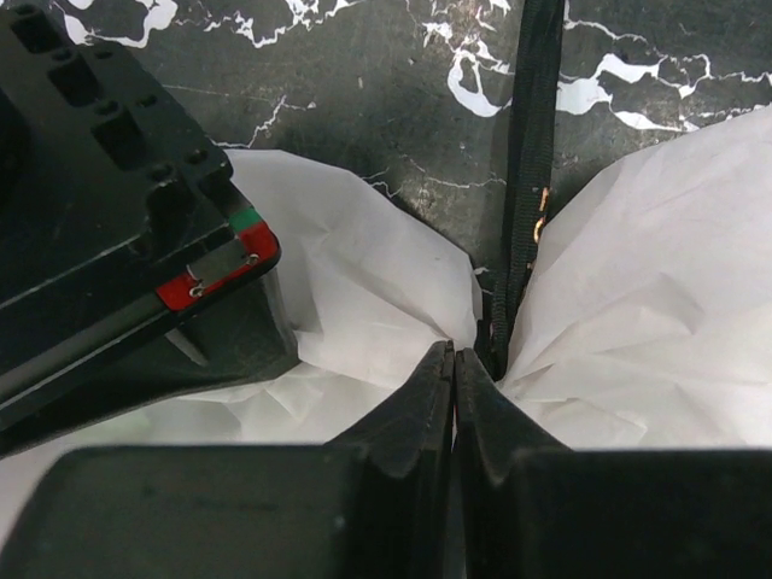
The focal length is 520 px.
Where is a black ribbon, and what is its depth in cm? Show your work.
Location: (526, 145)
Edge pixels: (507, 187), (549, 191)
Size in the image = √((549 − 507)² + (191 − 187)²) = 42 px
Real size ≈ 1.4 cm
Depth = focal length × real size / size in the image = 520 × 1.4 / 42 = 17.3 cm
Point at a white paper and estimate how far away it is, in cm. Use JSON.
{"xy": [731, 241], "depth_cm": 10.1}
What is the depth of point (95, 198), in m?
0.074
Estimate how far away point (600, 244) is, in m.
0.117
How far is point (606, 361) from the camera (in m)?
0.131
